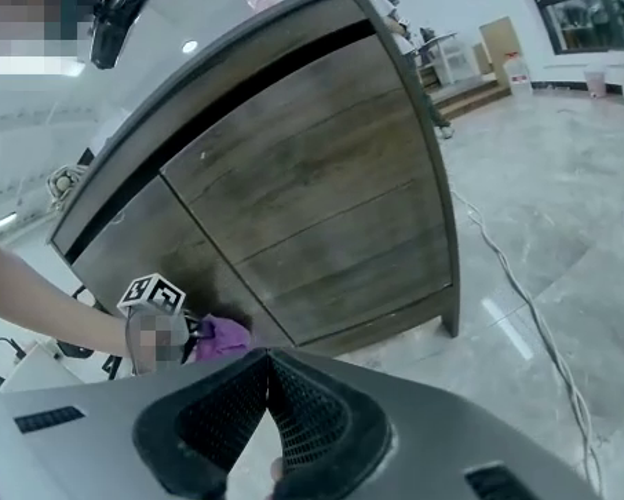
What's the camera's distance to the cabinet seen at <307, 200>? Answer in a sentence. Measured from the camera, the cabinet seen at <307, 200> is 299 mm away.
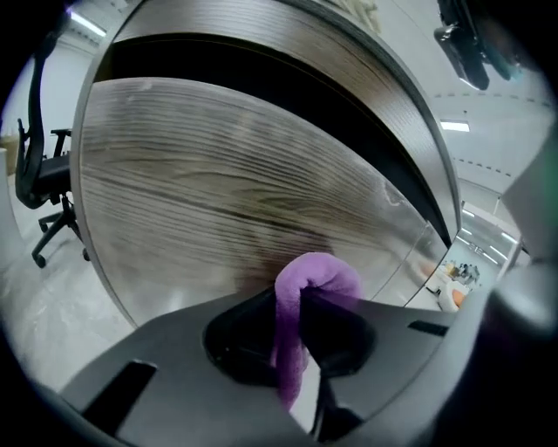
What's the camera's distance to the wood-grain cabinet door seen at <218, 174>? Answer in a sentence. Measured from the camera, the wood-grain cabinet door seen at <218, 174> is 61 mm away.
